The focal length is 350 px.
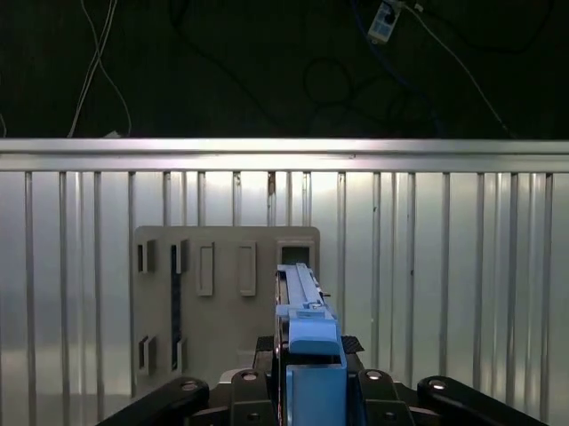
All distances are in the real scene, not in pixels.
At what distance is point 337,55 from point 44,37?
40.49 inches

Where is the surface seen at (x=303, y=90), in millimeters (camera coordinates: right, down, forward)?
(74, -443, 1230)

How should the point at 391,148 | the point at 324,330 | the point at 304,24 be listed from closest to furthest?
the point at 324,330 → the point at 391,148 → the point at 304,24

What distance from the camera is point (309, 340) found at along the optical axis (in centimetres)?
11.8

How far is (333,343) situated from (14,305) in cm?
43.7

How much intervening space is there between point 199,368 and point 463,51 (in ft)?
4.363

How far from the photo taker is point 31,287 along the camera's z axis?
402mm

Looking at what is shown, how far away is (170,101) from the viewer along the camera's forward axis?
1.235m

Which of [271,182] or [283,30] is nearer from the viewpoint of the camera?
[271,182]

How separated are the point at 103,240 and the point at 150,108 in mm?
963

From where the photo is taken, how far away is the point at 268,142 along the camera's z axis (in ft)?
1.310

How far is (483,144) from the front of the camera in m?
0.396

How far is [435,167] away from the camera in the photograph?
399 mm

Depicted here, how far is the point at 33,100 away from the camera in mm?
1227

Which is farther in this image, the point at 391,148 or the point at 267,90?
the point at 267,90

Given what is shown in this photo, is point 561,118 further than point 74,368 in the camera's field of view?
Yes

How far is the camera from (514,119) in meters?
1.235

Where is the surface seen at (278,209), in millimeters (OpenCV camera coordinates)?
(-4, -8, 402)

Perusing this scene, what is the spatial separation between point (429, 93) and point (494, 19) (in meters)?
0.339

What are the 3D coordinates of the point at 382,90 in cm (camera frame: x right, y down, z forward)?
(35.0, -44.0, 122.7)

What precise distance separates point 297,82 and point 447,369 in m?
1.056

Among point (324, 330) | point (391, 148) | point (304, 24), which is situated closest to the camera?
point (324, 330)

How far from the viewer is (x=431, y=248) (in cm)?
40.2
